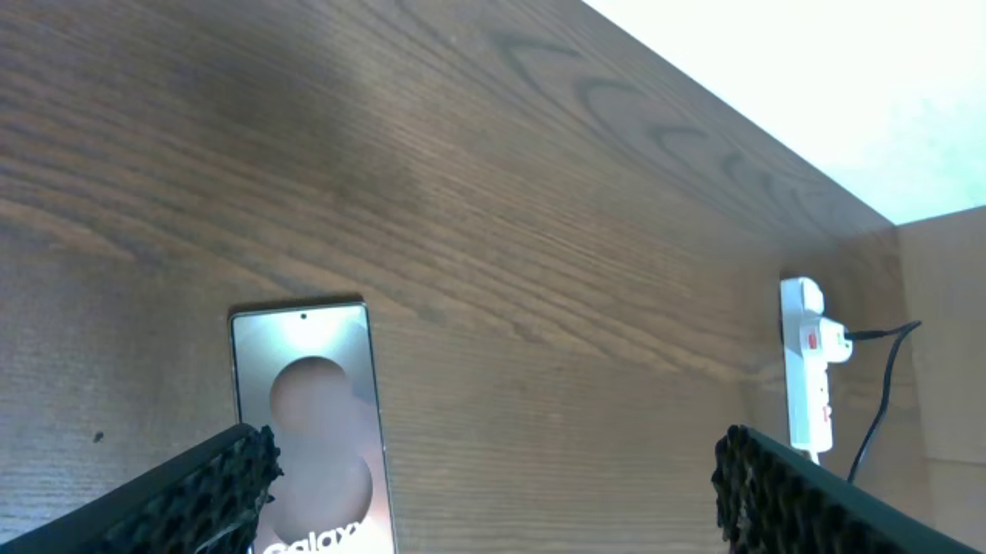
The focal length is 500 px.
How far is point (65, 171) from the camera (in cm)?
24.5
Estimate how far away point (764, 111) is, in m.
0.65
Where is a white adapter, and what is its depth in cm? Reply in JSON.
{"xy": [817, 343], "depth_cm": 56.7}
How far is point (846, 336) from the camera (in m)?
0.58
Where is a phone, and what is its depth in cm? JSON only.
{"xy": [302, 347], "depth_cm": 28.6}
